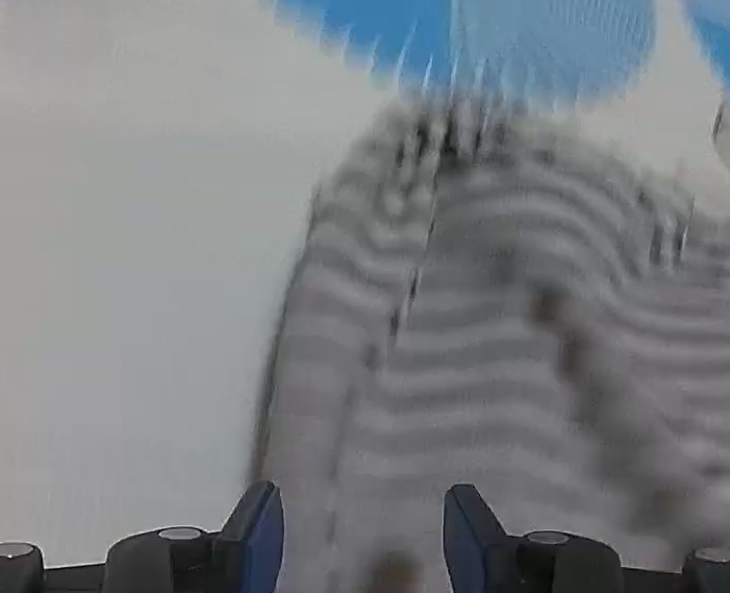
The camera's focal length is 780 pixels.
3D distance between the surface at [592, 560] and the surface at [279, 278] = 7.8 inches.
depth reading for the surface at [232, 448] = 9.6 inches.
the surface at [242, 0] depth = 13.5 inches.
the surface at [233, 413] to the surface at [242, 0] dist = 7.9 inches.
